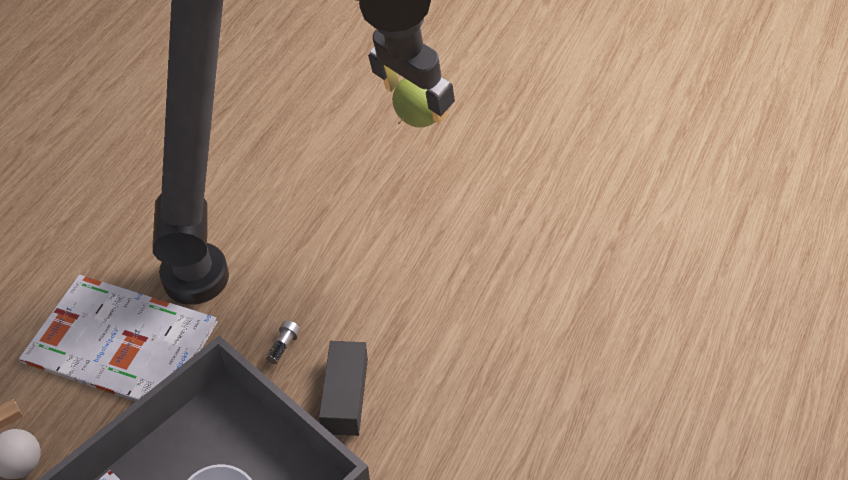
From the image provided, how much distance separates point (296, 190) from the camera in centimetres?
177.3

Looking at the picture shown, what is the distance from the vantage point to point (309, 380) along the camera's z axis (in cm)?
153.9

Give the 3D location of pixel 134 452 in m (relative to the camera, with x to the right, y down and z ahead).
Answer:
(-0.402, 0.295, 1.467)

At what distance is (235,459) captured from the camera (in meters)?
1.457

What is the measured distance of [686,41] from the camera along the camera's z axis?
1.994 meters

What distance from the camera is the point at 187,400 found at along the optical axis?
1.511 m

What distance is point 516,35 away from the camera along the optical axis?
201.3 centimetres

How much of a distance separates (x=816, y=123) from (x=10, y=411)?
1.395 meters

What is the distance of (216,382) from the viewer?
1536 mm

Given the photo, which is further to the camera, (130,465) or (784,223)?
(784,223)

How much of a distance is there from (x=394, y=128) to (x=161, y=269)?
487 millimetres

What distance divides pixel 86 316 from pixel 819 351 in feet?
3.597

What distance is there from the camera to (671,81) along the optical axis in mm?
1925

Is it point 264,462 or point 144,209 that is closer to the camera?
point 264,462

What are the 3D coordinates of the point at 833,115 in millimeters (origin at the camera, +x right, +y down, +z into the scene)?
(722, -220, 1863)

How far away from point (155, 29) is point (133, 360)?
0.767 meters

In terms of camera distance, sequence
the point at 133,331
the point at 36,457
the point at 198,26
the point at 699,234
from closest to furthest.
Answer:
the point at 198,26 < the point at 36,457 < the point at 133,331 < the point at 699,234
